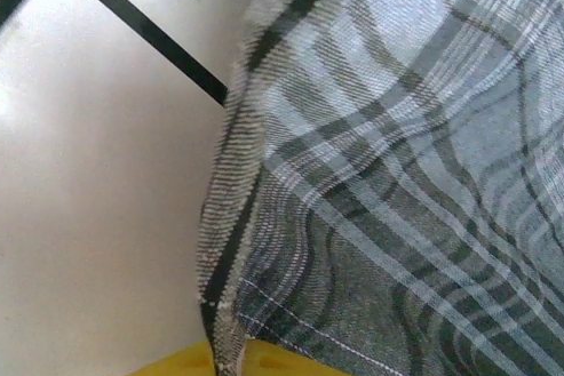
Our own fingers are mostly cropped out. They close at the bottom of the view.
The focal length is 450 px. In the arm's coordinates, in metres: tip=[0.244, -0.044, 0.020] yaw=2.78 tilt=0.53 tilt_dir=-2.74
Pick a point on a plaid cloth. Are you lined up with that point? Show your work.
Plaid cloth: at (395, 224)
Where the gripper would land: (206, 340)
Offset right in the picture ≈ 0.048 m
Offset up in the picture ≈ 0.026 m
Picture right, in the arm's axes = (cos(yaw), sin(yaw)) = (cos(2.78), sin(2.78)) = (-0.935, 0.354)
Picture up, in the arm's axes = (-sin(yaw), cos(yaw)) = (-0.354, -0.935)
Move = offset right × picture right + offset up × picture up = 0.048 × (-0.935, 0.354) + 0.026 × (-0.354, -0.935) = (-0.054, -0.007) m
New position = tip + move = (0.244, -0.044) + (-0.054, -0.007) = (0.190, -0.051) m
Distance to move = √((-0.054)² + (-0.007)²) = 0.054 m
Lined up (within 0.02 m)? 0.054 ≥ 0.02, so no
